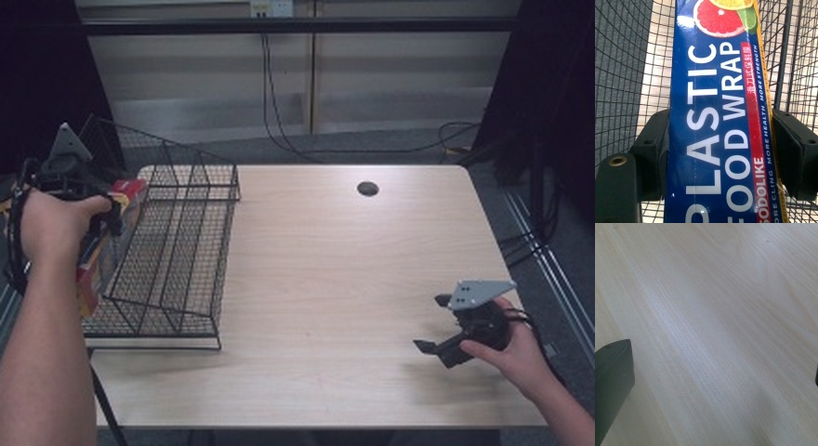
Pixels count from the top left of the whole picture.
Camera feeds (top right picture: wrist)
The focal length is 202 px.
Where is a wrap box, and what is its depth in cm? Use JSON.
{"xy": [721, 121], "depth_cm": 8.4}
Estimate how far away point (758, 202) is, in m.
0.07
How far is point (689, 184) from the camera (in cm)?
7.8
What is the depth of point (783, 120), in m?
0.08
